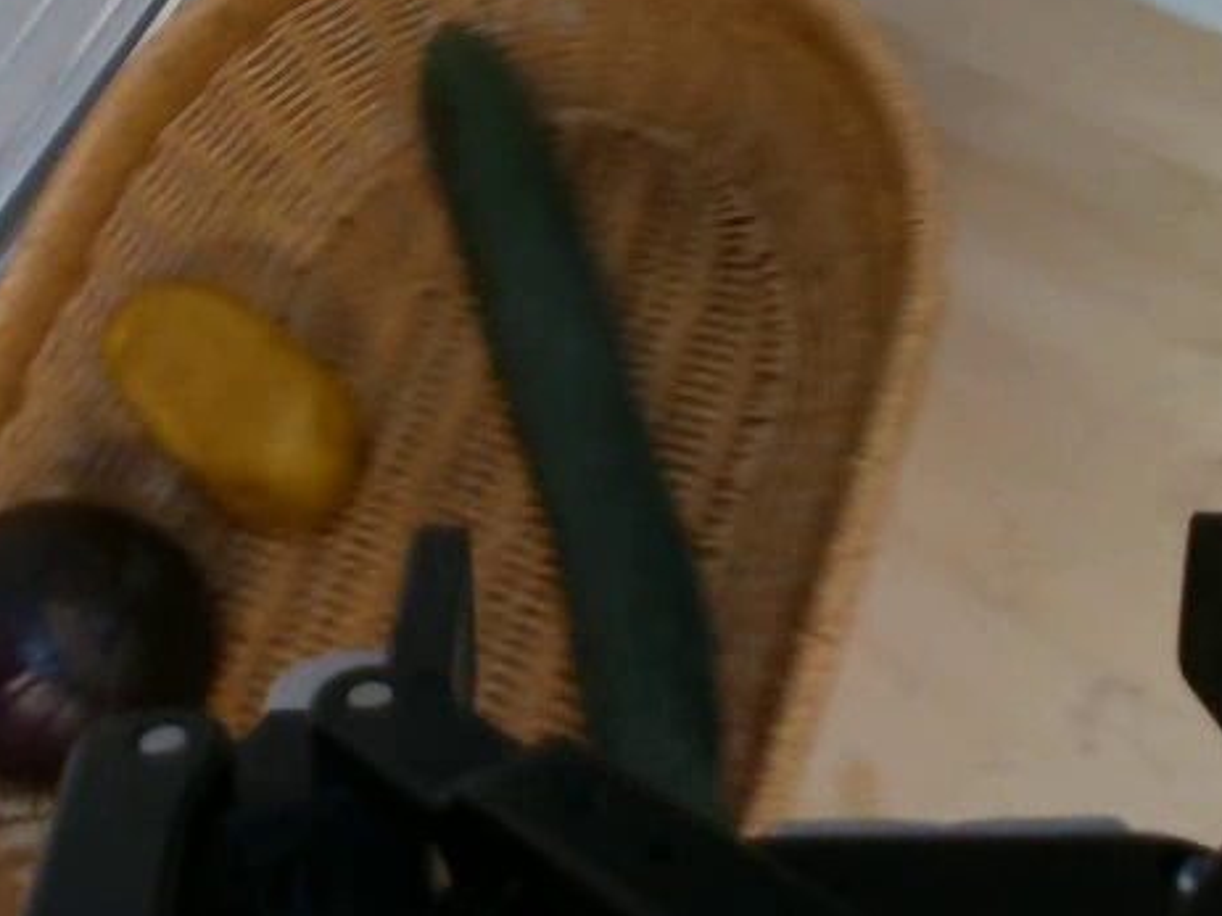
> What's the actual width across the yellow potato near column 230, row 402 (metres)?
approx. 0.048 metres
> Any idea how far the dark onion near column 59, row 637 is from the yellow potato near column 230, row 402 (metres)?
approx. 0.078 metres
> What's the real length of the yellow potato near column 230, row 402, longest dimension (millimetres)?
approx. 89 millimetres
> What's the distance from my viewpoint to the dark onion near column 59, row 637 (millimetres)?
approx. 421 millimetres
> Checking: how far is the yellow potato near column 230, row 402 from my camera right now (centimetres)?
approx. 45.5 centimetres
